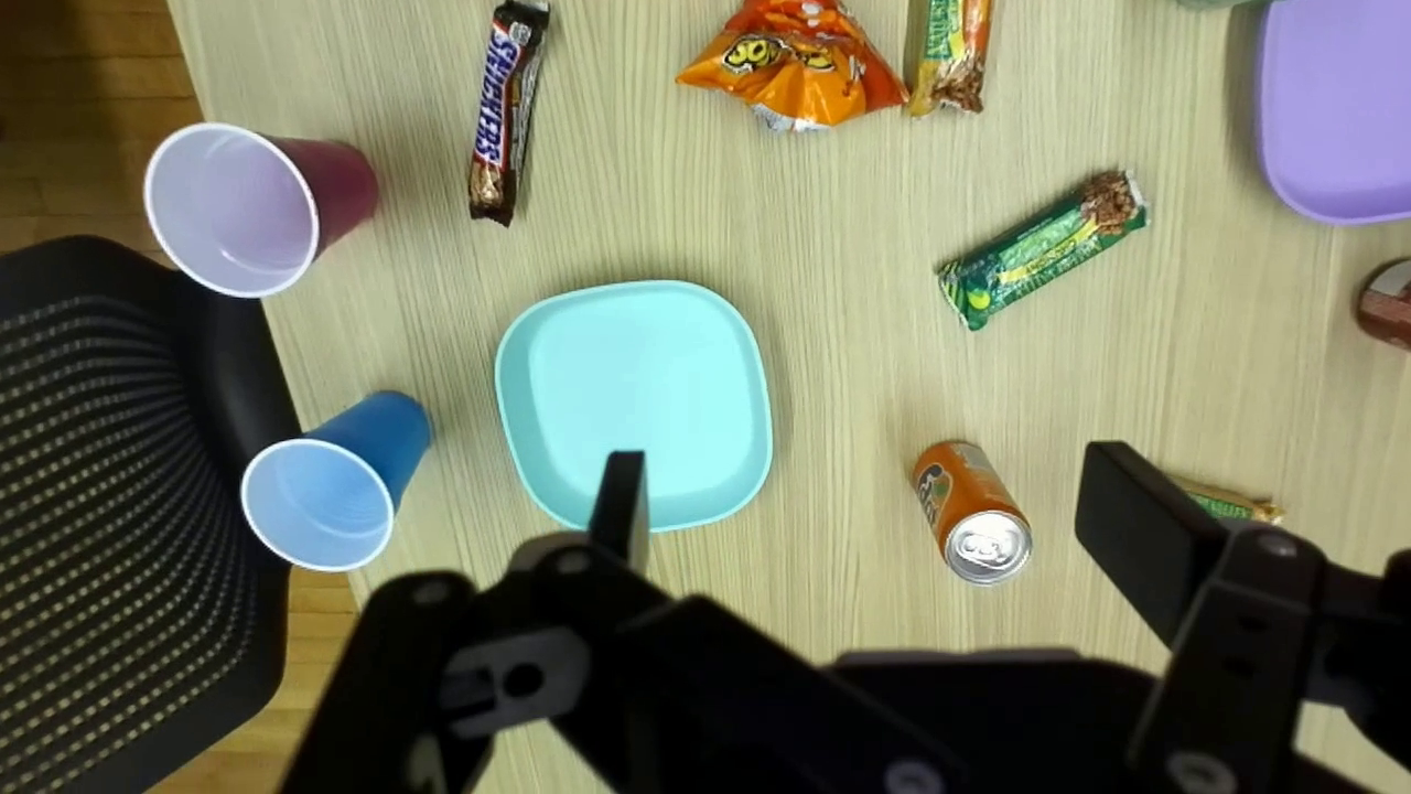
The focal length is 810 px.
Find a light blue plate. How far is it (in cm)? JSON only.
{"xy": [638, 385], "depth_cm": 58.1}
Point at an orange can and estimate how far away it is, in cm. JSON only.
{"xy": [969, 513], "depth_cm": 49.2}
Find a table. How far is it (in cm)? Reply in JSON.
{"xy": [839, 222], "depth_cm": 53.6}
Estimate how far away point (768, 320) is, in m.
0.562
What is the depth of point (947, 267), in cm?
53.1
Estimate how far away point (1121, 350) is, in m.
0.557
